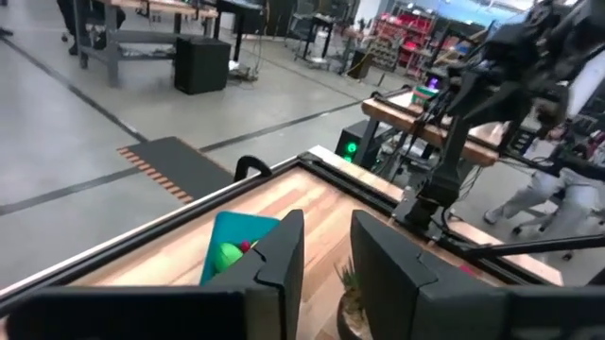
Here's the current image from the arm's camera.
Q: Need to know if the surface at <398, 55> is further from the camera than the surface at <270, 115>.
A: Yep.
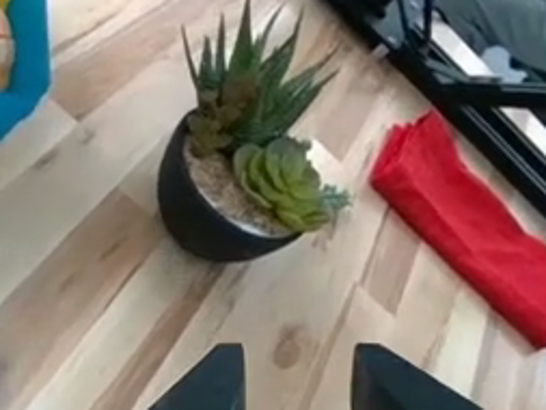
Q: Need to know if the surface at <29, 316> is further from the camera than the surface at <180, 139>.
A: Nope.
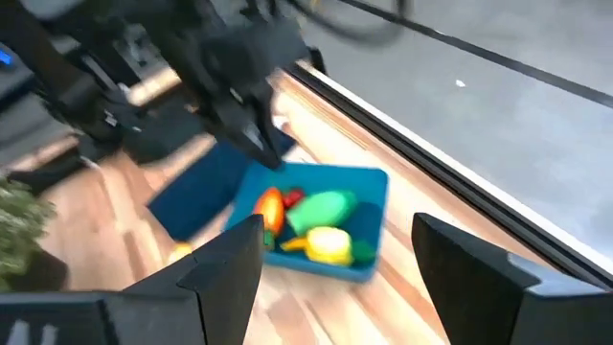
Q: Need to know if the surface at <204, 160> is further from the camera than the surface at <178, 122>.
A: Yep.
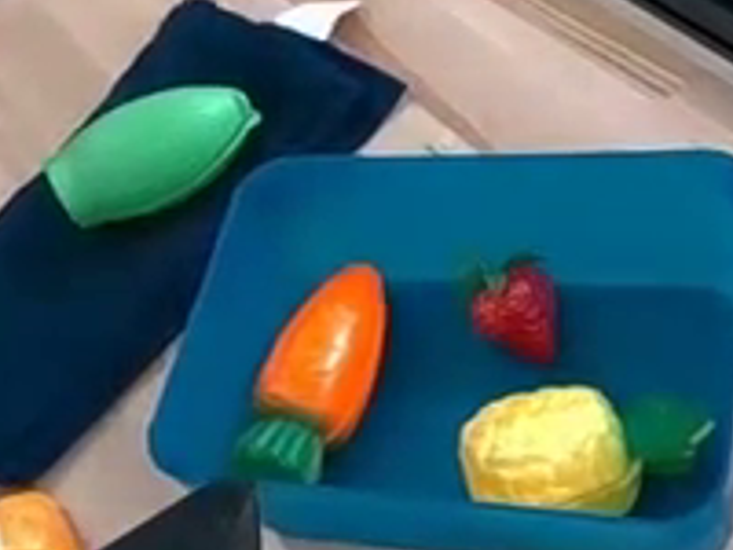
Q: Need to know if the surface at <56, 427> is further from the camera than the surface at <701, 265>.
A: Yep.
